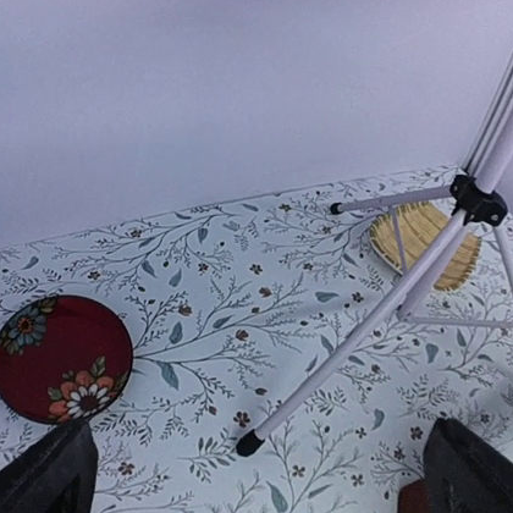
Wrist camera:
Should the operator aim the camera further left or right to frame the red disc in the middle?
left
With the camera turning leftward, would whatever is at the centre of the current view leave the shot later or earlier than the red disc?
earlier
